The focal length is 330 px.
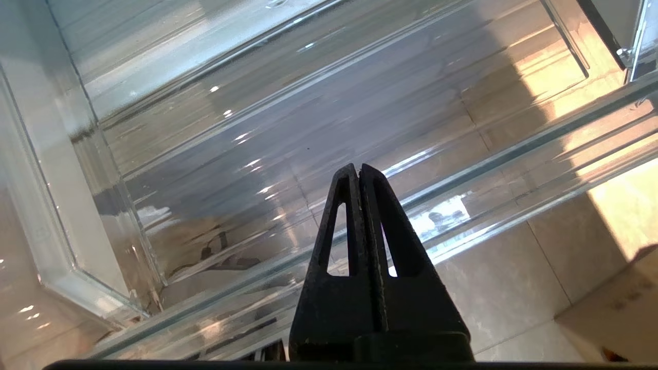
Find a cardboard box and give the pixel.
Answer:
(617, 303)

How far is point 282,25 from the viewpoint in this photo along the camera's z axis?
331 millimetres
